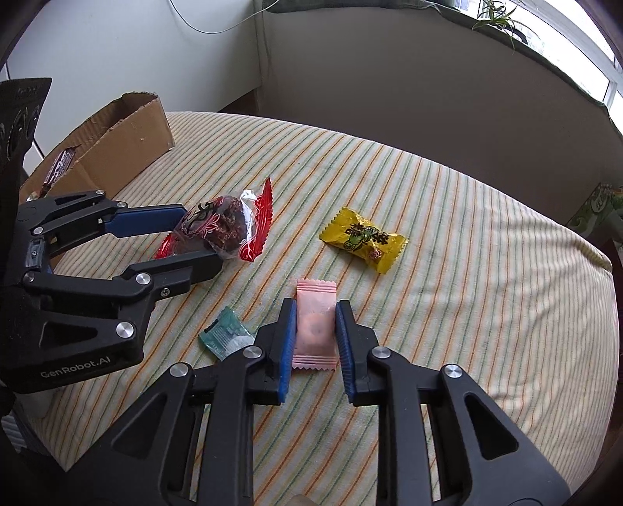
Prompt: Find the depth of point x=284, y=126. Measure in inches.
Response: 8.8 inches, roughly.

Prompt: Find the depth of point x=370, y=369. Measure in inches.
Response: 2.9 inches, roughly.

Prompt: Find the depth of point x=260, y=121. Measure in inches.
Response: 9.1 inches, roughly.

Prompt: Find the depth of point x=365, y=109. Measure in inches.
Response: 22.1 inches, roughly.

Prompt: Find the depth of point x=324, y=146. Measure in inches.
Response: 7.9 inches, roughly.

